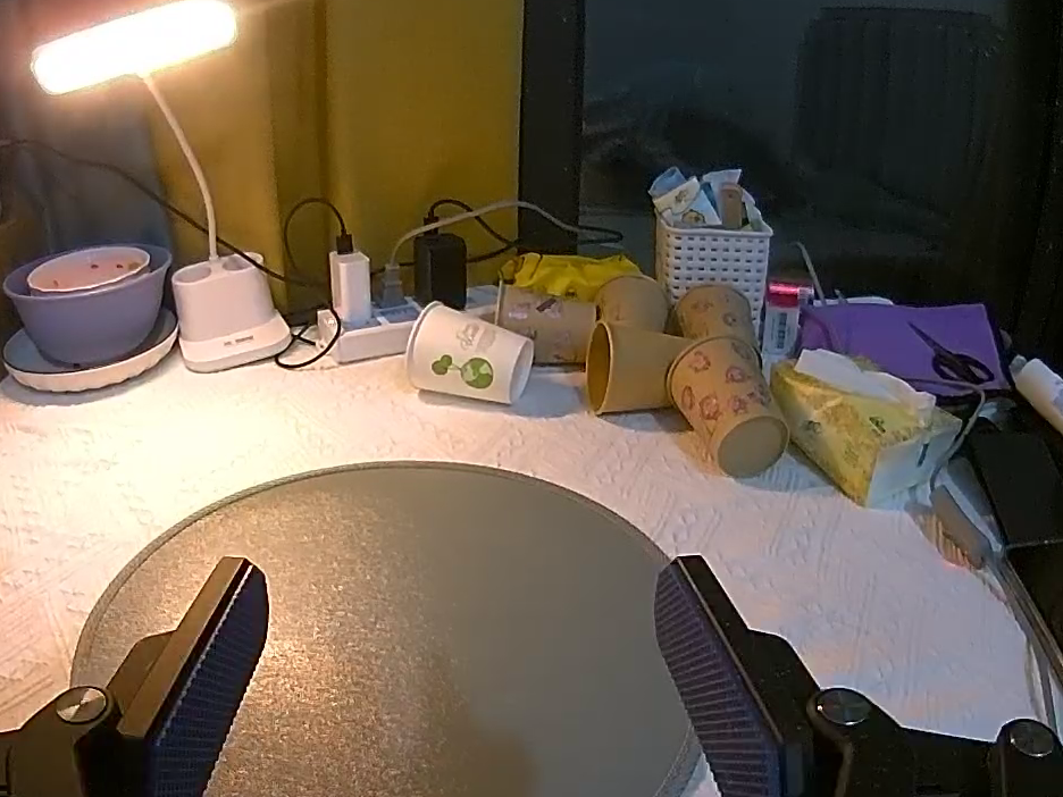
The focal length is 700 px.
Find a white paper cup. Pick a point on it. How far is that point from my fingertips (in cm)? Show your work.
Where the fingertips would meet: at (467, 574), depth ≈ 12.9 cm
White paper cup: at (460, 352), depth ≈ 52.3 cm
Forward = object depth − fingertip depth = 52.3 − 12.9 = 39.4 cm
Right of the fingertips ≈ -0.2 cm
Down from the fingertips ≈ -5.8 cm
Distance = √(forward² + right² + down²) = √(39.4² + (-0.2)² + (-5.8)²) = 39.8 cm
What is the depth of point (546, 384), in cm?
57.3
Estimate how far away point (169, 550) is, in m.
0.38
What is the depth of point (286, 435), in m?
0.51
